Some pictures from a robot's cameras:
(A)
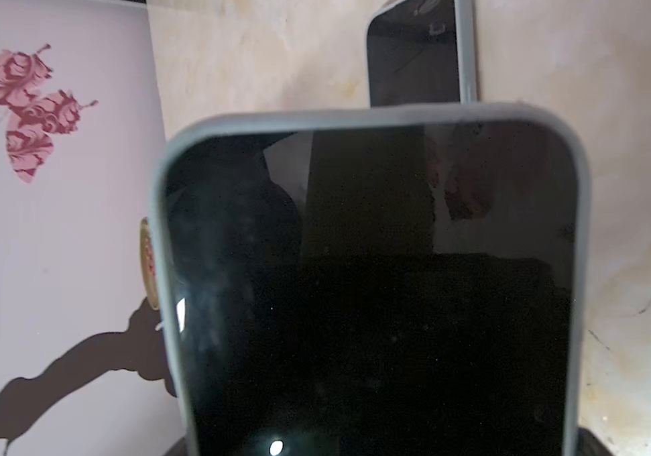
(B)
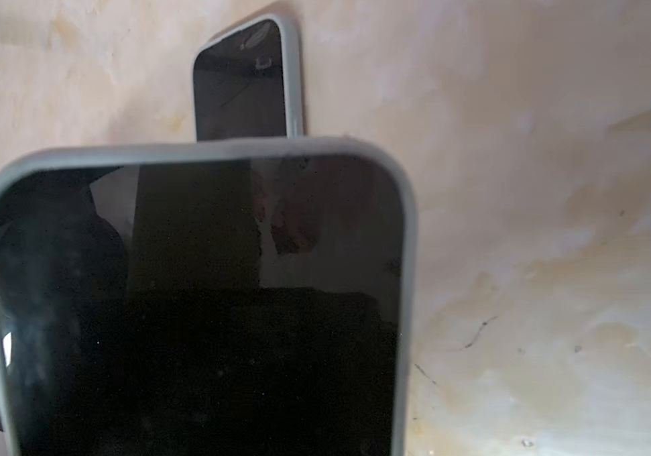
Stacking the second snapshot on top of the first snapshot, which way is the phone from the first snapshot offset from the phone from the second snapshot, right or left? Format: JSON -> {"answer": "right"}
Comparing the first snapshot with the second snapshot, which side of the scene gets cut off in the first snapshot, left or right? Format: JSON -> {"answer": "right"}
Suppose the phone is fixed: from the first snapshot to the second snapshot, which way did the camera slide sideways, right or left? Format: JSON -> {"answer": "right"}
